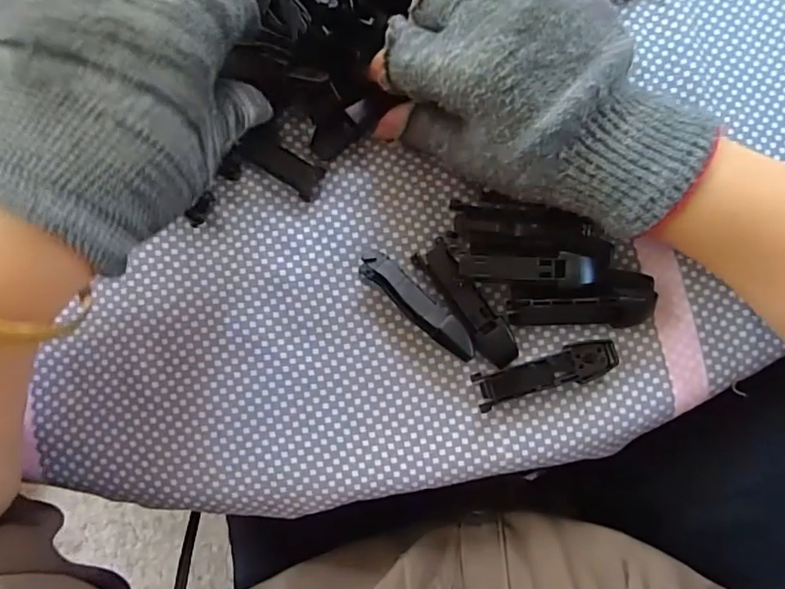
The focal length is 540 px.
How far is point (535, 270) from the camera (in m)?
0.241
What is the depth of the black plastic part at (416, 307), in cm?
25.6
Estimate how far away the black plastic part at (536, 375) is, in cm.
25.7
